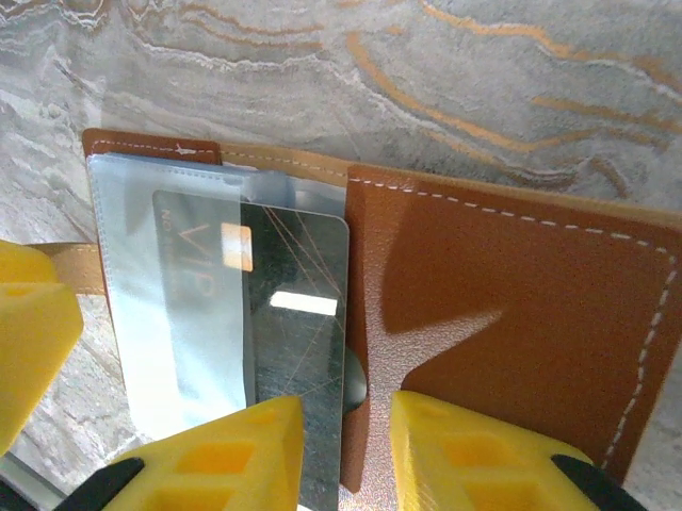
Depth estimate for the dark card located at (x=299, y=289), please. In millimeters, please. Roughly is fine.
About 93 millimetres

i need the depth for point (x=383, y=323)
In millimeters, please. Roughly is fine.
About 88 millimetres

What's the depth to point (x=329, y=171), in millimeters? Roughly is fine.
About 95 millimetres

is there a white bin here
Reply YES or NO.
NO

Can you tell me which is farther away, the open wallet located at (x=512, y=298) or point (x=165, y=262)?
Point (x=165, y=262)

